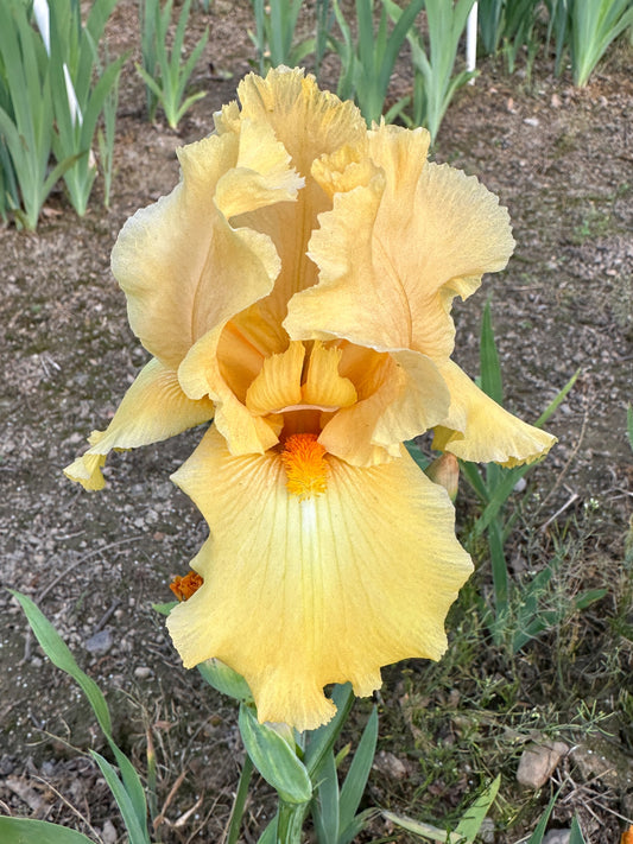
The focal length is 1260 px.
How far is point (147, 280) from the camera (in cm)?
30.2
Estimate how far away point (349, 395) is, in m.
0.311
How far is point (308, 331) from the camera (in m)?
0.285
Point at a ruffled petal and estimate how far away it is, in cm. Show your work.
Location: (315, 577)
Edge pixels: (172, 610), (469, 565)
Apparent span = √((469 − 172)² + (610 − 565)²) = 300 px
Real span ≈ 7.0 cm
Distance from the camera = focal length × real span ÷ apparent span = 1260 × 7.0 ÷ 300 = 29.4 cm
